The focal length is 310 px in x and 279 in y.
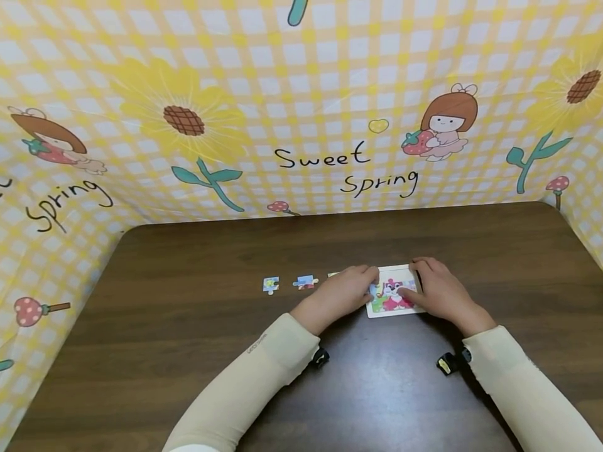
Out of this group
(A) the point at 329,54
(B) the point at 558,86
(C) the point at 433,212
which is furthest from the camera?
(C) the point at 433,212

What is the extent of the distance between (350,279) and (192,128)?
0.356 metres

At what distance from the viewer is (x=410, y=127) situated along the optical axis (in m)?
0.479

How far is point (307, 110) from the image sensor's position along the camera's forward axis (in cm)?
44.4

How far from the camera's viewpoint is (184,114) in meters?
0.481

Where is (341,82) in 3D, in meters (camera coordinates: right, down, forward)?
(0.055, -0.216, 0.411)

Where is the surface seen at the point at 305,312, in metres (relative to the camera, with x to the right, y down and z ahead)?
(0.007, 0.137, 0.443)

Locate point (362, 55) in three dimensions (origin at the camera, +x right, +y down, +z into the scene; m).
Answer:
(0.078, -0.240, 0.381)

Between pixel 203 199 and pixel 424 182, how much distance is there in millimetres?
459

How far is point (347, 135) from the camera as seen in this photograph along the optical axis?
0.487 metres

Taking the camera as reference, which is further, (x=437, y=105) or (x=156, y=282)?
(x=156, y=282)

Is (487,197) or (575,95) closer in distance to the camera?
(575,95)

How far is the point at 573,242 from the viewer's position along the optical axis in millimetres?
563

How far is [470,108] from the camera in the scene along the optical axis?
0.450 meters

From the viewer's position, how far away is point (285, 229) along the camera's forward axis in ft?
2.339

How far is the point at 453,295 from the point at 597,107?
447 millimetres

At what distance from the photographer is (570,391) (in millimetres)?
409

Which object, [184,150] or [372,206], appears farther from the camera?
[372,206]

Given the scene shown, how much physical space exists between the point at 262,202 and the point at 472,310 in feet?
1.513

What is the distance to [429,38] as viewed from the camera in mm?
363

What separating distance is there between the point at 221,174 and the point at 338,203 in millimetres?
244

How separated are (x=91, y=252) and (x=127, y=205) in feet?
0.422

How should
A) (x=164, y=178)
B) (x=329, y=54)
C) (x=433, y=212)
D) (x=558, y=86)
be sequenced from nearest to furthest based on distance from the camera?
(x=329, y=54), (x=558, y=86), (x=164, y=178), (x=433, y=212)
